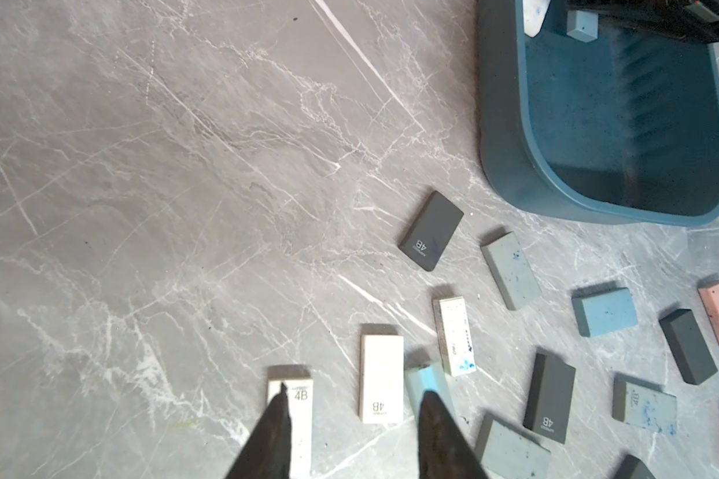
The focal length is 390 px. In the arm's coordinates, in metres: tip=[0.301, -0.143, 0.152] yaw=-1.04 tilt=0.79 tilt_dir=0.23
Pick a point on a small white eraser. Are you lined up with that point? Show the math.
Small white eraser: pixel (383, 347)
Spot straight below the gripper: (290, 355)
Gap right in the image ~ 0.053 m
Gap up in the image ~ 0.002 m
Image right, in the arm's axes = (cos(yaw), sin(yaw)) = (cos(-1.04), sin(-1.04)) = (0.506, -0.862)
Image up, in the arm's axes = (-sin(yaw), cos(yaw)) = (0.862, 0.506)
Move = gap right * image right + gap up * image up = 0.053 * (0.506, -0.862) + 0.002 * (0.862, 0.506) = (0.029, -0.045) m
Target = tip + move = (0.301, -0.143) + (0.029, -0.045) = (0.330, -0.188) m
Length of the move = sqrt(0.029**2 + (-0.045)**2) = 0.054 m
Lined up (within 0.02 m)? 0.054 >= 0.02, so no
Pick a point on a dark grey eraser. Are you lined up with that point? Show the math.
Dark grey eraser: pixel (434, 227)
Spot straight below the gripper: (290, 355)
Gap right in the image ~ 0.088 m
Gap up in the image ~ 0.071 m
Image right, in the arm's axes = (cos(yaw), sin(yaw)) = (cos(-1.04), sin(-1.04)) = (0.506, -0.862)
Image up, in the arm's axes = (-sin(yaw), cos(yaw)) = (0.862, 0.506)
Move = gap right * image right + gap up * image up = 0.088 * (0.506, -0.862) + 0.071 * (0.862, 0.506) = (0.106, -0.040) m
Target = tip + move = (0.301, -0.143) + (0.106, -0.040) = (0.407, -0.183) m
Length of the move = sqrt(0.106**2 + (-0.040)**2) = 0.113 m
Lined up (within 0.02 m)? 0.113 >= 0.02, so no
